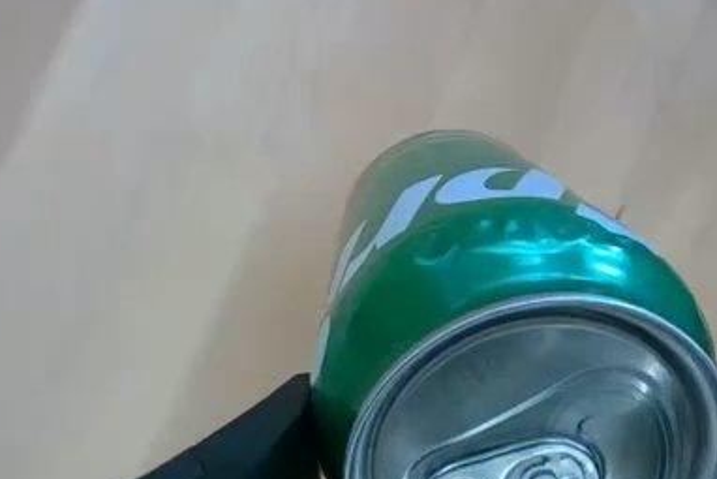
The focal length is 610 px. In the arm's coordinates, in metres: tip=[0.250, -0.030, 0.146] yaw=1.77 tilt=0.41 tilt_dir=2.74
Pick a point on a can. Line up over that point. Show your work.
Can: at (526, 416)
Going straight down, the gripper lands at: (482, 399)
Error right in the picture ≈ -0.003 m
Error up in the picture ≈ 0.004 m
Picture right, in the arm's axes = (cos(yaw), sin(yaw)) = (cos(1.77), sin(1.77)) = (-0.198, 0.980)
Picture up, in the arm's axes = (-sin(yaw), cos(yaw)) = (-0.980, -0.198)
Move = error right × picture right + error up × picture up = -0.003 × (-0.198, 0.980) + 0.004 × (-0.980, -0.198) = (-0.003, -0.004) m
New position = tip + move = (0.250, -0.030) + (-0.003, -0.004) = (0.247, -0.034) m
Length of the move = √((-0.003)² + (-0.004)²) = 0.005 m
Lined up before moving (within 0.02 m)? 0.005 < 0.02, so yes
